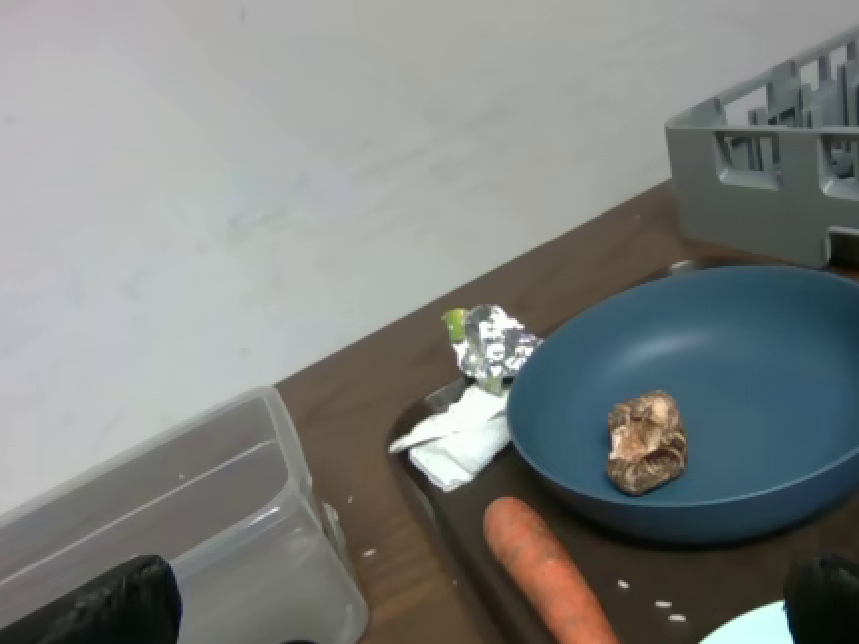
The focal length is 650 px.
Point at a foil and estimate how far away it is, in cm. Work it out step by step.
Position in the image: (492, 340)
Edge pixels: (461, 368), (505, 314)
Size in the image = √((505 - 461)² + (368 - 314)²) = 70 px
Physical size ≈ 5.2 cm
Distance = focal length · physical size / size in the image = 650 · 5.2 / 70 = 48.3 cm
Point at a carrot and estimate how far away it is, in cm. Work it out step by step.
Position in the image: (523, 543)
Edge pixels: (545, 625), (591, 593)
Size in the image = √((591 - 545)² + (625 - 593)²) = 56 px
Physical size ≈ 2.3 cm
Distance = focal length · physical size / size in the image = 650 · 2.3 / 56 = 26.7 cm
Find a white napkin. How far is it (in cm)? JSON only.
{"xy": [456, 440], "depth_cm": 40.5}
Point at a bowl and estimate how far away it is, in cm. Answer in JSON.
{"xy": [774, 346], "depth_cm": 38.0}
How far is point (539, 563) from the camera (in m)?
0.285
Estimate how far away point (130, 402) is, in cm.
56.4
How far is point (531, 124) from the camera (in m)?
0.638
